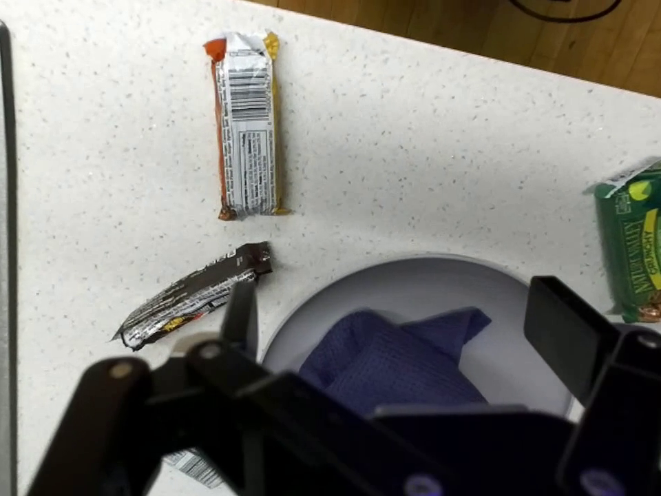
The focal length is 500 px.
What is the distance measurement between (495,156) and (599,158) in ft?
0.242

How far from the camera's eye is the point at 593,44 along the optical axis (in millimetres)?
1204

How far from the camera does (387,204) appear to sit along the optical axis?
370mm

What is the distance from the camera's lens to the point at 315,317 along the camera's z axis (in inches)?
15.60

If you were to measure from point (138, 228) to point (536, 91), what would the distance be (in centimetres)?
29.5

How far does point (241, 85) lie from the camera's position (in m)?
0.306

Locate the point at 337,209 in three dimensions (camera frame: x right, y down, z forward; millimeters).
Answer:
(4, -28, 369)

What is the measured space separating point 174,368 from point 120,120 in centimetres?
27.0

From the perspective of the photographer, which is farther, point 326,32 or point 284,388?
point 326,32

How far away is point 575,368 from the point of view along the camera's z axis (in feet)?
0.451

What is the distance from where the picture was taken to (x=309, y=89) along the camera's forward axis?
334mm

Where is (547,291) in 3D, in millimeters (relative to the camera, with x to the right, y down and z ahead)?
(63, 13, 153)

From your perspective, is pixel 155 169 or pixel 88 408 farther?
pixel 155 169

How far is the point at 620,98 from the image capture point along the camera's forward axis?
0.352 metres

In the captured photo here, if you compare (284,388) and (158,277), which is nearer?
(284,388)

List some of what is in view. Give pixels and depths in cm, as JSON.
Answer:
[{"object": "brown wrapped bar", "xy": [189, 295], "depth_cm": 36.1}, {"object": "green wrapped bar", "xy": [641, 241], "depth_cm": 37.1}, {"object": "cloth", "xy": [382, 366], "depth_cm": 35.8}, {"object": "orange-silver bar", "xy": [249, 131], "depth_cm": 31.7}]

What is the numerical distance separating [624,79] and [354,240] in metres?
1.166

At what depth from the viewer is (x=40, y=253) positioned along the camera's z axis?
14.42 inches
